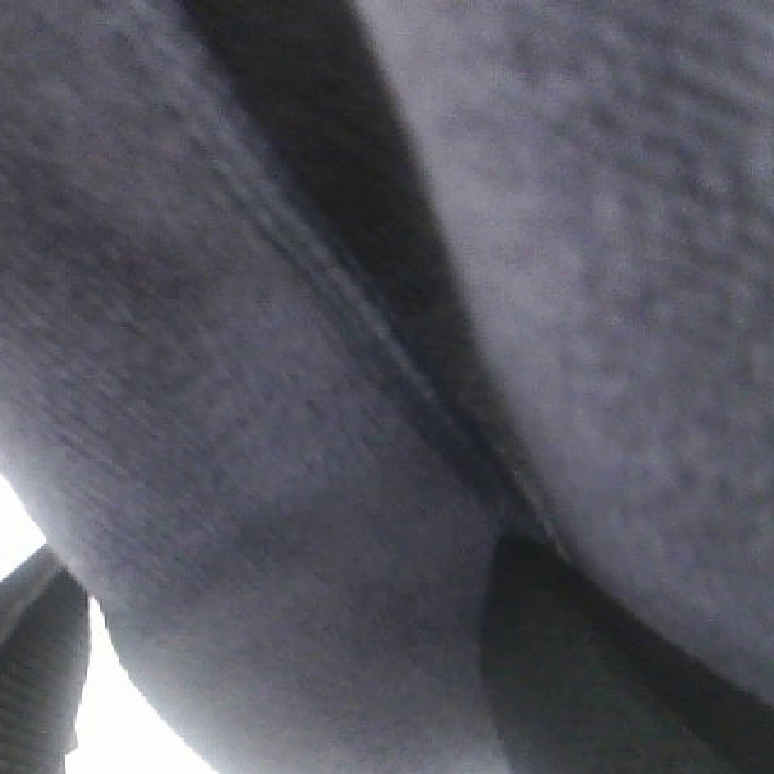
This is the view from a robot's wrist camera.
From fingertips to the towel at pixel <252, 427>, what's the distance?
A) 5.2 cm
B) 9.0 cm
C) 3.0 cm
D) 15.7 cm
C
